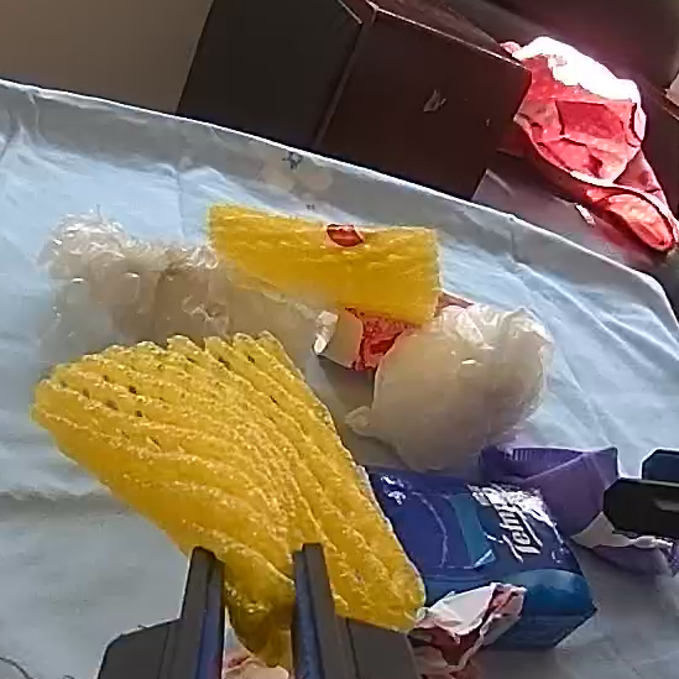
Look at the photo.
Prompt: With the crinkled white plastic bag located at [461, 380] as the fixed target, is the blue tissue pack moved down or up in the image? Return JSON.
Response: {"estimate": "up"}

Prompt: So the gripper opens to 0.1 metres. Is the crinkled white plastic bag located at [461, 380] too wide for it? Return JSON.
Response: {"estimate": false}

